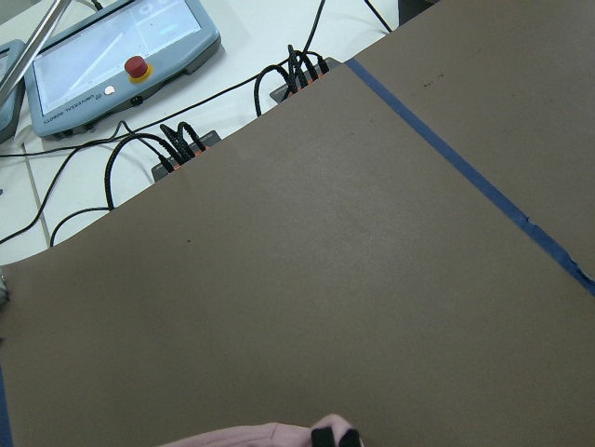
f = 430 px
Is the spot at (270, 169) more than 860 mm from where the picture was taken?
No.

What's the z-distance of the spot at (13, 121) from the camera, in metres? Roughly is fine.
~0.65 m.

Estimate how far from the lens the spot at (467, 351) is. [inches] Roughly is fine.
~11 in.

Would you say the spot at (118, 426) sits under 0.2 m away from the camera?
No.

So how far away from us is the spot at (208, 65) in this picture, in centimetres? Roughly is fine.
~62 cm.

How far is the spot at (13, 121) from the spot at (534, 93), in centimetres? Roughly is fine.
~69 cm.

